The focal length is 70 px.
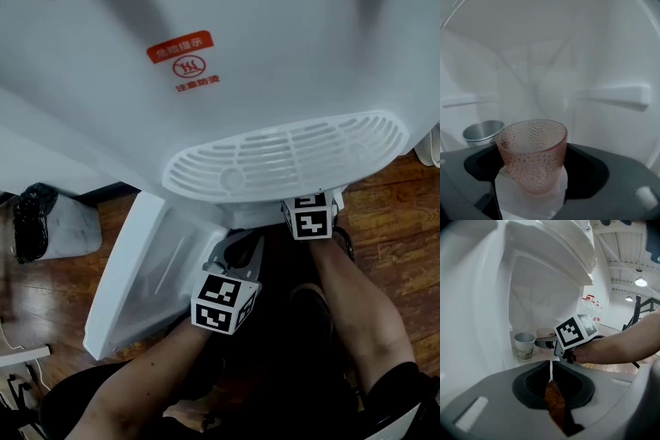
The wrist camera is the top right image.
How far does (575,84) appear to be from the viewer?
0.159 meters

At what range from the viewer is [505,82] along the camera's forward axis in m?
0.167

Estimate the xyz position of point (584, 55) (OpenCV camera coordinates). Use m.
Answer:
(0.084, -0.120, 0.142)

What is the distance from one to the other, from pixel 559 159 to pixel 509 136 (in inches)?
2.77

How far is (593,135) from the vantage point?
17.7 centimetres

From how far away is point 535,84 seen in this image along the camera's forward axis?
0.166 metres

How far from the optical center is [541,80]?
16.3cm

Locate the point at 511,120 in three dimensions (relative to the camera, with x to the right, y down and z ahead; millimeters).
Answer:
(-107, 30, 189)

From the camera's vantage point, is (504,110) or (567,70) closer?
(567,70)

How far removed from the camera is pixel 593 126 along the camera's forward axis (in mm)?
173

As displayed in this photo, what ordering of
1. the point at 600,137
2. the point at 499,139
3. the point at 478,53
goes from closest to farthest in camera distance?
1. the point at 499,139
2. the point at 478,53
3. the point at 600,137

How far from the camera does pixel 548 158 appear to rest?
64 millimetres

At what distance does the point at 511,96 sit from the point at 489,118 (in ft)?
0.262

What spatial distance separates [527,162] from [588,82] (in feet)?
0.587

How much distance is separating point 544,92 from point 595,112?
0.423 ft

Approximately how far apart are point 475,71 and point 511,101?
0.116m

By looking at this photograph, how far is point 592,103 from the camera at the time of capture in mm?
163

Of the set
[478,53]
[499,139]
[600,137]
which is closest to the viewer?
[499,139]

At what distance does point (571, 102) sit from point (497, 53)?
9.64 inches

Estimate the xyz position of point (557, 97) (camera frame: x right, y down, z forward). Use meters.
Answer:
(0.017, -0.028, 0.169)

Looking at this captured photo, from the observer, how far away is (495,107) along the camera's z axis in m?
0.164

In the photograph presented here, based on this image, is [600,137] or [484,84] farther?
[600,137]

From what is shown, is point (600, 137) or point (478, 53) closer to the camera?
point (478, 53)
